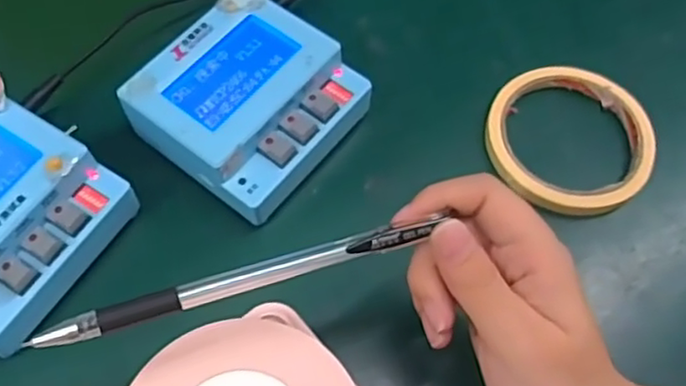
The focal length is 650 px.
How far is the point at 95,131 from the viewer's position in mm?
393

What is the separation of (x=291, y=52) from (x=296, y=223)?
9.4 centimetres

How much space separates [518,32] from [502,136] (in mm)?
87

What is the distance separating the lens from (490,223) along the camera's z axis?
10.04 inches

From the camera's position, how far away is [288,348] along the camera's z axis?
27.6 centimetres

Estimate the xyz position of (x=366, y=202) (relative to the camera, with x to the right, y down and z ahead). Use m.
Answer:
(0.013, 0.005, 0.360)

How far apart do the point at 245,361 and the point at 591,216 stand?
0.21 m

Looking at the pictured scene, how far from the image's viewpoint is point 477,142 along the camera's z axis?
0.39m

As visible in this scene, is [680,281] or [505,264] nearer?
[505,264]

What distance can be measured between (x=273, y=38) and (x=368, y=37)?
3.19 inches

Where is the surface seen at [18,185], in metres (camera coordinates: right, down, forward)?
(-0.158, -0.004, 0.312)

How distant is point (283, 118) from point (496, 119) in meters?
0.12

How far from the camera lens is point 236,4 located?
1.203 ft

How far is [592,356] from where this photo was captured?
241mm

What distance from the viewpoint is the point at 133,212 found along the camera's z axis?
34.9cm

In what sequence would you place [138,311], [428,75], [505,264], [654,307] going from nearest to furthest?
[138,311]
[505,264]
[654,307]
[428,75]

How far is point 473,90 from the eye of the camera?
40.6 centimetres

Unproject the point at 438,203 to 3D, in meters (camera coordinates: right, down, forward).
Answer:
(0.037, 0.004, 0.257)

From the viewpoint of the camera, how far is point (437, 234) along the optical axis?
246 mm

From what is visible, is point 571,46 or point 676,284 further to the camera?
point 571,46

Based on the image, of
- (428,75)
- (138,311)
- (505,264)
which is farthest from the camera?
(428,75)

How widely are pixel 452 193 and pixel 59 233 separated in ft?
0.64

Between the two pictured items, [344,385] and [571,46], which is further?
[571,46]
